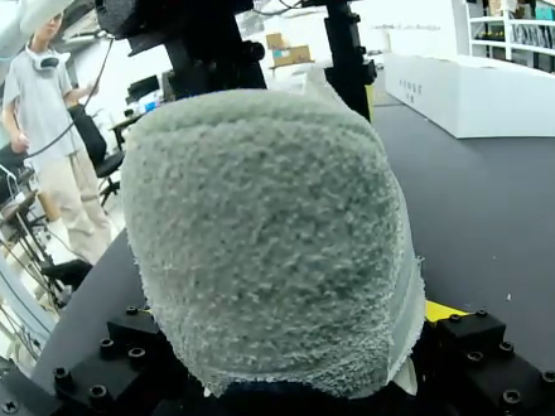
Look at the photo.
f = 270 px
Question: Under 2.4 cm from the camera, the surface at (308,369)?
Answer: No

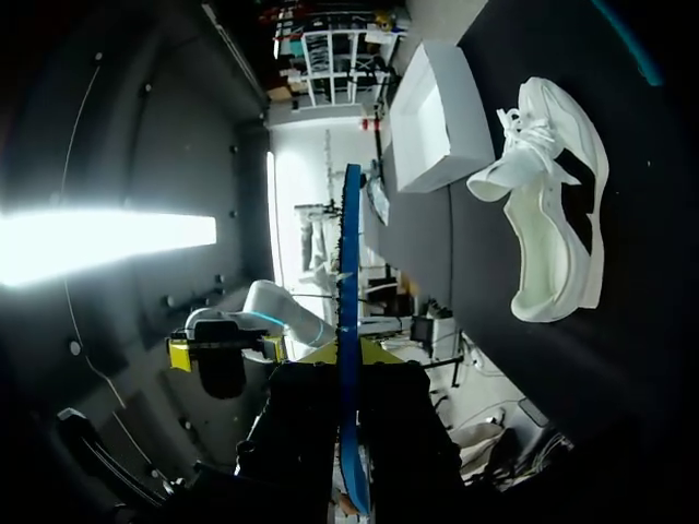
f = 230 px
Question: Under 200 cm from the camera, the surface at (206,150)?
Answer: No

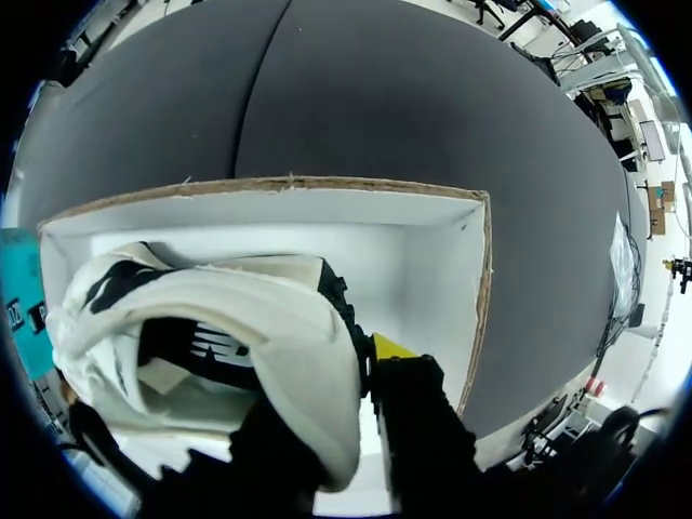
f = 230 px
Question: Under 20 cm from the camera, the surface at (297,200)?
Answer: Yes

